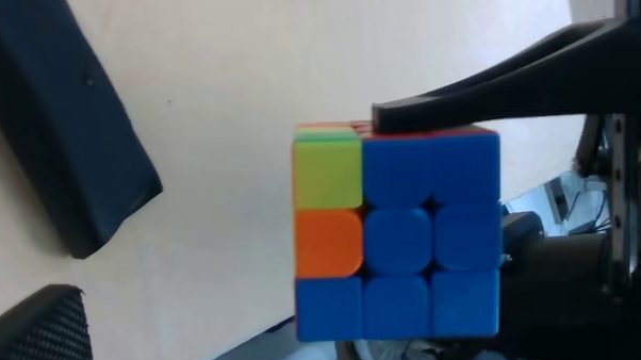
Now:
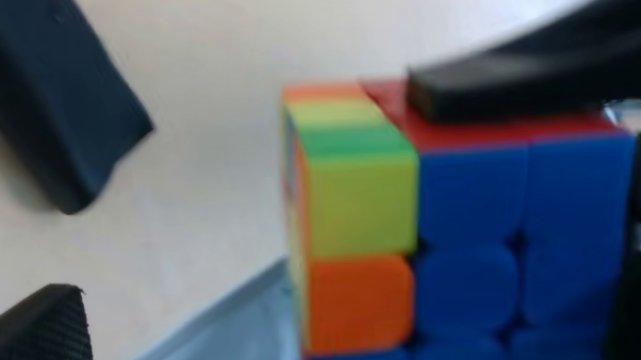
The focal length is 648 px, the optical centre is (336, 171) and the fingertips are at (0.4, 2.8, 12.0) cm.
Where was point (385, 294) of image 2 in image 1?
[345, 237]
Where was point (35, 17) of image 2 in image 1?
[71, 80]
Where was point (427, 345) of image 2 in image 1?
[375, 278]
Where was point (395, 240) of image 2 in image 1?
[348, 199]
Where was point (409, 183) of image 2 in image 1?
[355, 159]
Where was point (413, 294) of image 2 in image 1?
[362, 239]
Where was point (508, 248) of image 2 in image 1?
[424, 209]
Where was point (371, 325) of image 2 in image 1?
[334, 262]
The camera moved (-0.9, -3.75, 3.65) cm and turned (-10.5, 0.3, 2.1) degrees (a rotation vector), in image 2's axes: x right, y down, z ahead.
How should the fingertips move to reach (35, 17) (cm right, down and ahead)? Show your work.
In image 1: (71, 80)
Lens distortion: small
Corrected for the turn = (71, 80) rotated by (10.5, -0.3, -2.1) degrees = (50, -36)
Parallax in y = -36 − 17 = -53 px
Pixels from centre = -36 − 171 = -207 px
Depth = (focal length × move down − pixels from centre × move ahead) ÷ parallax = (648 × (-3.75) − (-207) × 3.65) ÷ (-53) = (-2430 − (-755.55)) ÷ (-53) = -1674.45 ÷ (-53) = 31.6 cm
Right of the camera ≈ -14.4 cm
Down from the camera ≈ -7.4 cm
Offset = (right, down, depth) − fingertips = (-14.4, -7.4, 31.6) − (0.4, 2.8, 12.0) = (-14.8, -10.2, 19.6) cm
Would the fingertips close on that exact spot? no
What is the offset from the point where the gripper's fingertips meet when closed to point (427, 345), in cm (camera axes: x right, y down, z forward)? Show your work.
In image 1: (375, 278)
Lens distortion: small
Corrected for the turn = (375, 278) rotated by (10.5, -0.3, -2.1) degrees = (373, 157)
Parallax in y = 157 − 345 = -188 px
Pixels from centre = 157 − 171 = -14 px
Depth = (focal length × move down − pixels from centre × move ahead) ÷ parallax = (648 × (-3.75) − (-14) × 3.65) ÷ (-188) = (-2430 − (-51.1)) ÷ (-188) = -2378.9 ÷ (-188) = 12.7 cm
Right of the camera = (x − centre x) × depth ÷ focal length = (427 − 336) × 12.7 ÷ 648 = 1.8 cm
Down from the camera = (y − centre y) × depth ÷ focal length = (345 − 171) × 12.7 ÷ 648 = 3.4 cm
Offset = (right, down, depth) − fingertips = (1.8, 3.4, 12.7) − (0.4, 2.8, 12.0) = (1.4, 0.6, 0.7) cm
Would the fingertips close on that exact spot? yes
